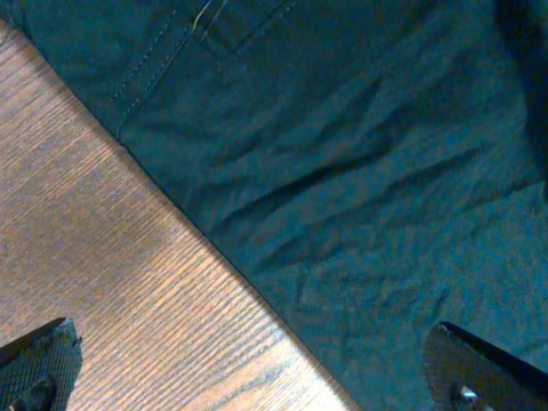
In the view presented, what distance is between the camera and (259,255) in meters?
0.189

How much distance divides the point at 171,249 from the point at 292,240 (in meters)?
0.061

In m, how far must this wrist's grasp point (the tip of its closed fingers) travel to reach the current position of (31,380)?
0.049

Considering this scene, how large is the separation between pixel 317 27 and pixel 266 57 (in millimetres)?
35

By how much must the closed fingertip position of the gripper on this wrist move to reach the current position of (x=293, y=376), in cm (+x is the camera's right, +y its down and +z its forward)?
(1.6, 5.2, 9.3)

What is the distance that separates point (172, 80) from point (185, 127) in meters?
0.025

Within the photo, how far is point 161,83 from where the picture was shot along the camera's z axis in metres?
0.184

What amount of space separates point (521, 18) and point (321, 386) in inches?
9.78

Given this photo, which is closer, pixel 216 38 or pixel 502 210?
pixel 216 38

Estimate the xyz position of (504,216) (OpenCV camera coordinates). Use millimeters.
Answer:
(134, 6, 224)

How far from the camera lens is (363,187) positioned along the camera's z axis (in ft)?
0.673

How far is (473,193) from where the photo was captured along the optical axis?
0.221m

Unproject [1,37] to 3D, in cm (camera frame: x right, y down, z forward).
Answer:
(-13.1, -8.1, 16.8)

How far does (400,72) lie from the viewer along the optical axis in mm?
216

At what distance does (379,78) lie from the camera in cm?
21.3

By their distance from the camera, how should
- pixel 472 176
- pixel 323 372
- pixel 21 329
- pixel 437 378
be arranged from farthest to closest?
pixel 472 176
pixel 323 372
pixel 21 329
pixel 437 378

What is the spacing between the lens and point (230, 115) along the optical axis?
191 millimetres

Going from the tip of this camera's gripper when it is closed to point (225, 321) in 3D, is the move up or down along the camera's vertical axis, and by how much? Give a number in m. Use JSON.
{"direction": "down", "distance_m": 0.023}

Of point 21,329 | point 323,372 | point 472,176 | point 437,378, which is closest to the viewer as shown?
point 437,378

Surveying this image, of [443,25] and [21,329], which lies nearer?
[21,329]

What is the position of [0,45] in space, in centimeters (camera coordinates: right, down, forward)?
(-13.1, -7.7, 16.8)

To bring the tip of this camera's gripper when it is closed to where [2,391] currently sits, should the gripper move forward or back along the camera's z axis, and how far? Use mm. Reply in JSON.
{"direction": "back", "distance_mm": 31}

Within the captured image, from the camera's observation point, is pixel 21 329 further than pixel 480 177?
No

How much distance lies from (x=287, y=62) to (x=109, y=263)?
139mm

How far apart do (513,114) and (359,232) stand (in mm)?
124

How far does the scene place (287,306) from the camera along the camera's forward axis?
19.0 cm

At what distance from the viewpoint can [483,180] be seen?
8.78 inches
